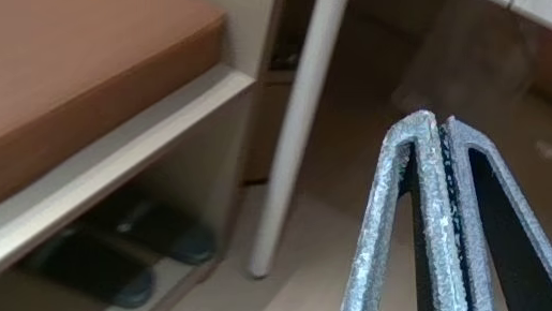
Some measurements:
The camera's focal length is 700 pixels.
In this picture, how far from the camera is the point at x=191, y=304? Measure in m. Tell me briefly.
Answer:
About 1.24 metres from the camera.
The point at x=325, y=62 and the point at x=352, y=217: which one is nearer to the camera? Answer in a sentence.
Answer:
The point at x=325, y=62 is in front.
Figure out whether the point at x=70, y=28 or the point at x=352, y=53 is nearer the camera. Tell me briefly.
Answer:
The point at x=70, y=28, by the look of it.
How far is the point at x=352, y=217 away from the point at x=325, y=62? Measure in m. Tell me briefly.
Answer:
Around 0.55 metres, point to point.
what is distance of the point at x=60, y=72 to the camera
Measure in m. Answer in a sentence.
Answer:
I'd estimate 0.80 metres.
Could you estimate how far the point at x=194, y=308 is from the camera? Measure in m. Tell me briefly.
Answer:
Estimated at 1.24 metres.
